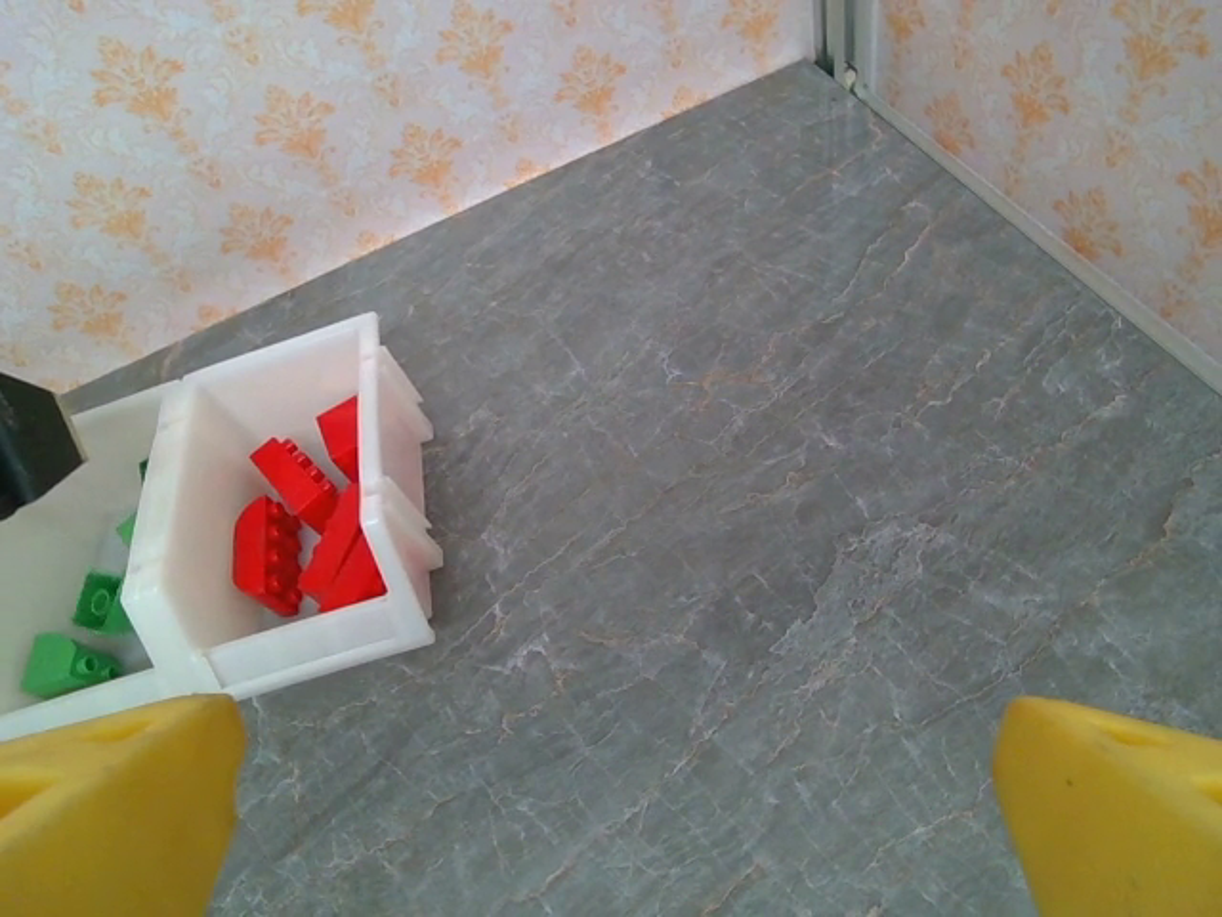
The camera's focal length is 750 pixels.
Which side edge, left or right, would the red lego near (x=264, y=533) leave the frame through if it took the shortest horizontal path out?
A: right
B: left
B: left
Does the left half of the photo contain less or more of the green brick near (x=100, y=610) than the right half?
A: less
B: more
B: more
